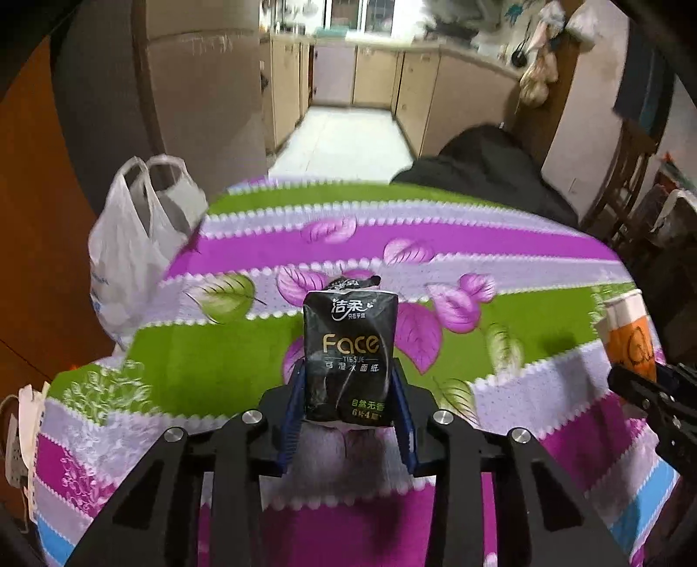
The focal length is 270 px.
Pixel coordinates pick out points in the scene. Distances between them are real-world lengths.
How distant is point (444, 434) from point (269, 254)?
16.1 cm

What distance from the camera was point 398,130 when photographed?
189.6 cm

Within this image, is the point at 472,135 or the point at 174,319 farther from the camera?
the point at 472,135

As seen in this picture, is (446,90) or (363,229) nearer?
(363,229)

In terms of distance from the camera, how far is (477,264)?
7.62 inches

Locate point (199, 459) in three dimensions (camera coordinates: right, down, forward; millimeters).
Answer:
(-45, 49, 61)

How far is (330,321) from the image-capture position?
0.111 m

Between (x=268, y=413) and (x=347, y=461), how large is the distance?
54mm

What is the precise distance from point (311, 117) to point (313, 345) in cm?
255.0

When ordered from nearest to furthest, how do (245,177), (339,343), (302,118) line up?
(339,343) → (245,177) → (302,118)

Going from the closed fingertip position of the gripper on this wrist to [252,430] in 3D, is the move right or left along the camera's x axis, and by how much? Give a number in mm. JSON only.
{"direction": "left", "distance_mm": 28}

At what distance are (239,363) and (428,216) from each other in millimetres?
192

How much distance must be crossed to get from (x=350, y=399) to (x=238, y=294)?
10.2 cm

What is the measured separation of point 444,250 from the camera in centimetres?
20.0

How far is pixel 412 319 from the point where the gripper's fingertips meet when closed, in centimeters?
5.4

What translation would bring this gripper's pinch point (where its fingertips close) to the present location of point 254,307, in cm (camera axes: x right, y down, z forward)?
(-5.6, -2.9, 2.6)

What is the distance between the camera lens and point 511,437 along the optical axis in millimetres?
61

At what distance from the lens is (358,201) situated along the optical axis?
23.1cm

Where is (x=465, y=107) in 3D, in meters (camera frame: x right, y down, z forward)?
(0.598, -0.970, 1.009)

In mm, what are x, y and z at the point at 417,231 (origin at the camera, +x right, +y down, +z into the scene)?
(57, -55, 211)

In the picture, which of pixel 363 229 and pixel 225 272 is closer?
pixel 225 272

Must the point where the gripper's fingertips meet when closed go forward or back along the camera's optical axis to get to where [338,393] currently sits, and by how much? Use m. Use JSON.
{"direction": "back", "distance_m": 0.027}

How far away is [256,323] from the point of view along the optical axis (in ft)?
0.492

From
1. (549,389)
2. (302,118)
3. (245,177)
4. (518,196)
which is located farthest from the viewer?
(302,118)

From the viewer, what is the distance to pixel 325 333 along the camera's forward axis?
11.0 centimetres

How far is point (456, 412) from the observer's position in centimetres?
12.5

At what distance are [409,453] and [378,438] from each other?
54mm
